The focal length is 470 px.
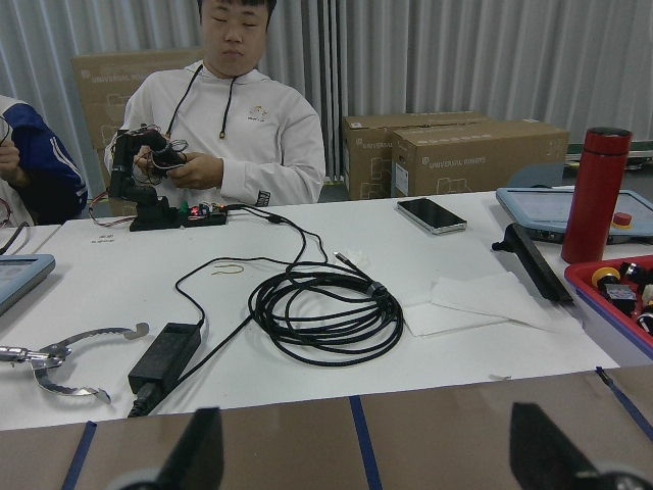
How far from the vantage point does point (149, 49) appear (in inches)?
112.19

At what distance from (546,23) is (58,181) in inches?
120.58

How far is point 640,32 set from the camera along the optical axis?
3.090 m

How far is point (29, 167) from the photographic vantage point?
122.7 cm

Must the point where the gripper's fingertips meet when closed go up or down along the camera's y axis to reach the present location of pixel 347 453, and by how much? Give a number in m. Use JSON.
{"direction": "down", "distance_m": 0.113}

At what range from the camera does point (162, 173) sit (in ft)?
3.650

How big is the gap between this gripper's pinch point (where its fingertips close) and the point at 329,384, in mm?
422

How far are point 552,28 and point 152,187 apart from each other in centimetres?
305.9

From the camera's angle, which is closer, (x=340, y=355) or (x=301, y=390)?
(x=301, y=390)

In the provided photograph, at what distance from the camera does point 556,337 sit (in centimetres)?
62.8

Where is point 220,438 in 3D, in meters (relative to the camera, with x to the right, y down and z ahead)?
(-0.033, 0.060, 0.147)

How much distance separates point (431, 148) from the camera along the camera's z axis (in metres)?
2.454

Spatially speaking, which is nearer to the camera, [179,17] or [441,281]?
[441,281]

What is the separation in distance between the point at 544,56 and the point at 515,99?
31.5 centimetres

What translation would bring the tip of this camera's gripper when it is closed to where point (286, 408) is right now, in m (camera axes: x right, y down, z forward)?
(-0.050, 0.091, 0.272)

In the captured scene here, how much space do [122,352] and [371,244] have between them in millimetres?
462

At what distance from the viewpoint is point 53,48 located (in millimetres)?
2777

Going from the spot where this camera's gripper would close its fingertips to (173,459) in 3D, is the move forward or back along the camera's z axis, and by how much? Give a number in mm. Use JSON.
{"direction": "back", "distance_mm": 45}

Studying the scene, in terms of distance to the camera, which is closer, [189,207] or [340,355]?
[340,355]

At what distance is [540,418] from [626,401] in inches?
14.57

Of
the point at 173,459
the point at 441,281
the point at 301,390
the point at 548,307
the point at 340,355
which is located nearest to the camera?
the point at 173,459

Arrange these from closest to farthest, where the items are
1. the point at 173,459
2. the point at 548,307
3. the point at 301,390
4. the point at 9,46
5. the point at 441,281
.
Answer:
the point at 173,459, the point at 301,390, the point at 548,307, the point at 441,281, the point at 9,46

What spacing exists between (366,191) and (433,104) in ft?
2.629

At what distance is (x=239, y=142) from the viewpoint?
125.6 cm

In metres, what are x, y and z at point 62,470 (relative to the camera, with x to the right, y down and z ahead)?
(-0.215, 0.182, 0.381)

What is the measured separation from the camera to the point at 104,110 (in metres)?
2.544

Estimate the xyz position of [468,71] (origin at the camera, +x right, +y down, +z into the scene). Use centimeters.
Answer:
(92.9, -114.7, 314.5)
